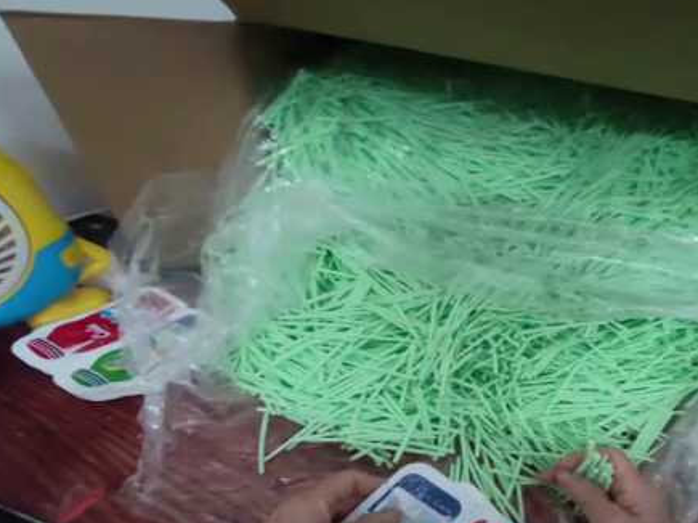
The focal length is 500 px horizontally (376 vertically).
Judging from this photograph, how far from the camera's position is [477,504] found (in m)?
0.32

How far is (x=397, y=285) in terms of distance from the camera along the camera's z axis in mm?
461

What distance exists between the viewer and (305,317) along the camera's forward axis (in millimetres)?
476

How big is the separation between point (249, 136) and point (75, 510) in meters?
0.41

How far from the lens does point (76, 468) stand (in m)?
0.41

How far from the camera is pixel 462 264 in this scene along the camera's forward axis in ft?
1.46

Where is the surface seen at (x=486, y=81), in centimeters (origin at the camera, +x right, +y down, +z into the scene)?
(14.0, -23.2, 54.3)

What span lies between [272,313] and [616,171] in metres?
0.36

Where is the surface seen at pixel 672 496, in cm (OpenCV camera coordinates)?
(23.6, 22.8, 29.4)

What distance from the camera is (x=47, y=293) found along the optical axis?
1.740 feet

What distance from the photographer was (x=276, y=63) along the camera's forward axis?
1.703ft

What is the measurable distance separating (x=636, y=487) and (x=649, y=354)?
18.0 cm

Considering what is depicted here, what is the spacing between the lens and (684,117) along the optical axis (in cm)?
47.7

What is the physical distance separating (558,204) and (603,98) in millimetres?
157

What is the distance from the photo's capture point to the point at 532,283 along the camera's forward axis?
411mm

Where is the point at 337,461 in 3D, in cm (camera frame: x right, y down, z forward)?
(-1.3, 20.6, 38.0)
